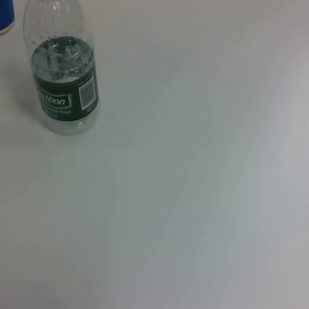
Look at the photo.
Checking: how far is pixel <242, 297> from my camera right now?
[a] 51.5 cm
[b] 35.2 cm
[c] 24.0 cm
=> b
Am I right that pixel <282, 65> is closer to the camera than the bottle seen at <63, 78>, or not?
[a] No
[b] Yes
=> a
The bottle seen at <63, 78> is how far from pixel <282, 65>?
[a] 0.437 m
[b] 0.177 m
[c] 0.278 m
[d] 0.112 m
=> c
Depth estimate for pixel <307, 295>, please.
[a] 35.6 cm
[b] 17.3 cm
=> a
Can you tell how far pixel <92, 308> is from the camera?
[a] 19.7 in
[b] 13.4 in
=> b
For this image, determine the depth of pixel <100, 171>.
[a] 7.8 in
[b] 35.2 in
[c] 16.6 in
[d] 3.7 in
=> c
